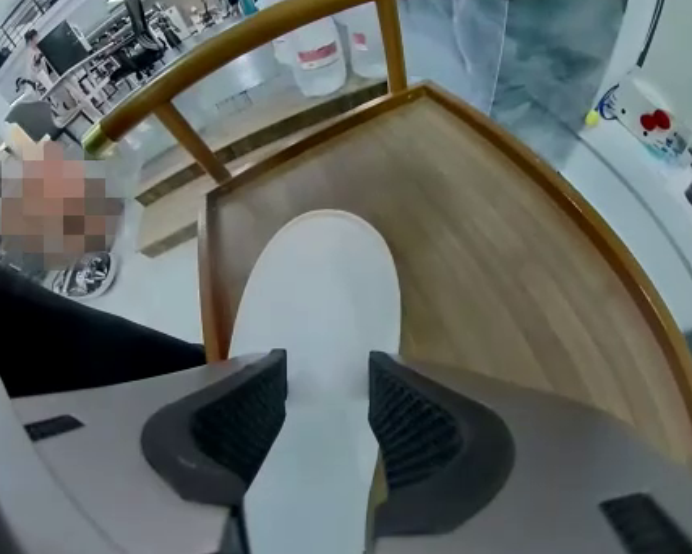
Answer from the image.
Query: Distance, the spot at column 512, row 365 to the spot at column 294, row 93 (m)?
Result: 1.557 m
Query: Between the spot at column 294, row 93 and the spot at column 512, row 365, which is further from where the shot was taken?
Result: the spot at column 294, row 93
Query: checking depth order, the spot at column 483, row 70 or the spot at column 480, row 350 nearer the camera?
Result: the spot at column 480, row 350
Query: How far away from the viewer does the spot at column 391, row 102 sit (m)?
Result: 0.230 m
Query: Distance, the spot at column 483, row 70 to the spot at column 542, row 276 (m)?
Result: 0.475 m
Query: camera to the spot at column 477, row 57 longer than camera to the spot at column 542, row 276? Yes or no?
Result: yes
